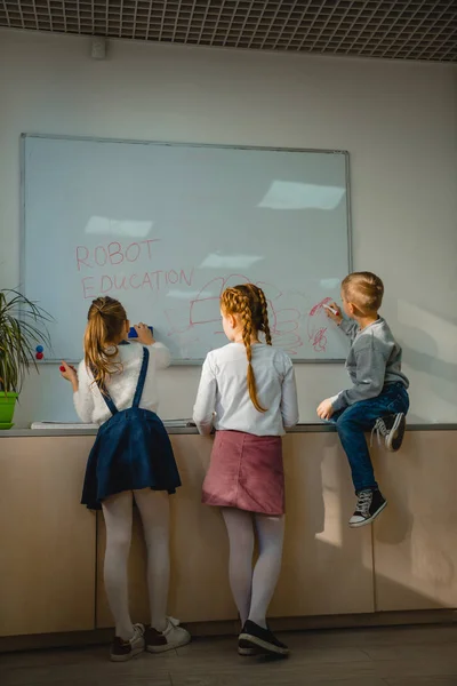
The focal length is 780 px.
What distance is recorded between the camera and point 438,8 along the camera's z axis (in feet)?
11.3

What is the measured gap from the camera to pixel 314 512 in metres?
2.82

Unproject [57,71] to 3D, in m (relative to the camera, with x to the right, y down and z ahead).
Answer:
(-0.78, -1.24, 3.56)

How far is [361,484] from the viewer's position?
8.96 feet

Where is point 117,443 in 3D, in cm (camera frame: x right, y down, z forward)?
(-36, 32, 251)

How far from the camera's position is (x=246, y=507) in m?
2.51

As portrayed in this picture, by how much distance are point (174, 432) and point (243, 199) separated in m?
1.36

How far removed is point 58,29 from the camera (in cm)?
355

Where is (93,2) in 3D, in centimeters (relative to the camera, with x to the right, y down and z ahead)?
(-58, -145, 334)

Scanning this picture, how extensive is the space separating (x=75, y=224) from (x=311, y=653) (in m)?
2.04

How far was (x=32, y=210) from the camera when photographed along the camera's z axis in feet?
11.3

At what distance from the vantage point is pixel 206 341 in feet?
11.6

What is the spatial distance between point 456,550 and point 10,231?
2264 mm

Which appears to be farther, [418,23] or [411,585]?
[418,23]

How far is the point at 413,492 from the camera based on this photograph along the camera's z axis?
2.90 meters

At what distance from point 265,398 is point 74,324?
3.92 ft

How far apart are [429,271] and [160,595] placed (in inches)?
82.9

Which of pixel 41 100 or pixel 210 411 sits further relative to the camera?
pixel 41 100

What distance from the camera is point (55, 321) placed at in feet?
11.2

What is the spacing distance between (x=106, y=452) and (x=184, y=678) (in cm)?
72

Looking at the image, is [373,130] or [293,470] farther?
[373,130]
